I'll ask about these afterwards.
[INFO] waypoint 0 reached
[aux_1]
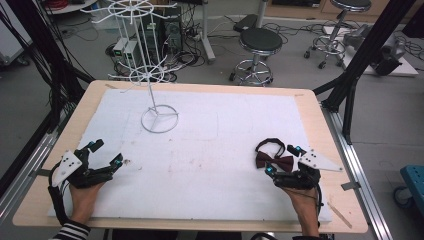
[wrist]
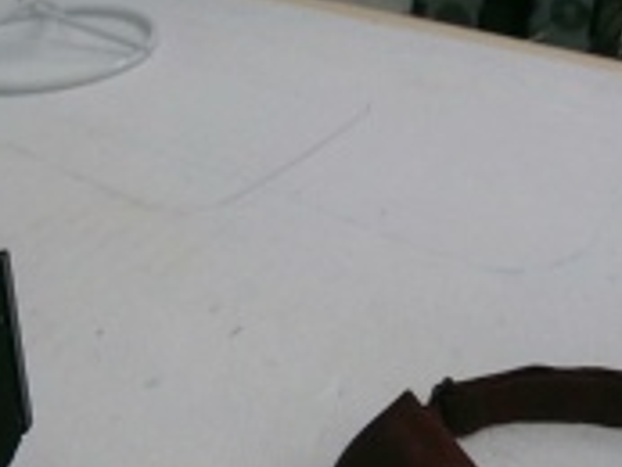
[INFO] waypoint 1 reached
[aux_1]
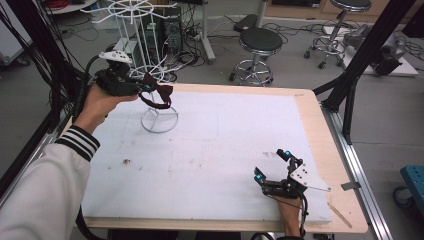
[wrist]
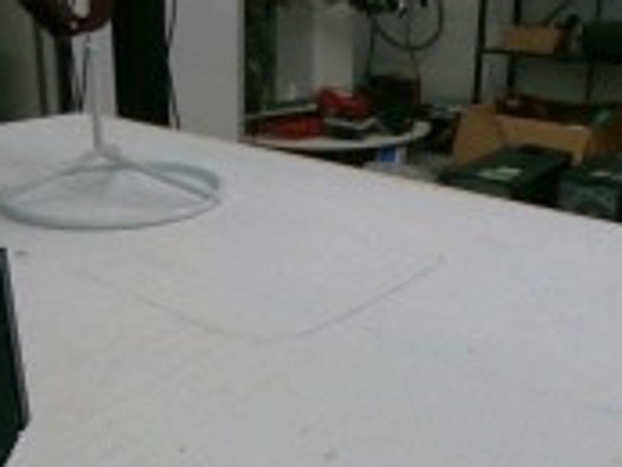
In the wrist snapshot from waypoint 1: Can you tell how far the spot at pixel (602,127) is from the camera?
about 250.3 centimetres
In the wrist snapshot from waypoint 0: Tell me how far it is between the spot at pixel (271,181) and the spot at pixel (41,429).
about 15.1 centimetres
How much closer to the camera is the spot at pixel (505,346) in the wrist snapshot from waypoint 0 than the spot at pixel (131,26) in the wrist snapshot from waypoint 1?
122.6 centimetres
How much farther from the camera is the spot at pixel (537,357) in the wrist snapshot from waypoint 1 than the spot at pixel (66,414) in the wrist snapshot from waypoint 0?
6.9 centimetres
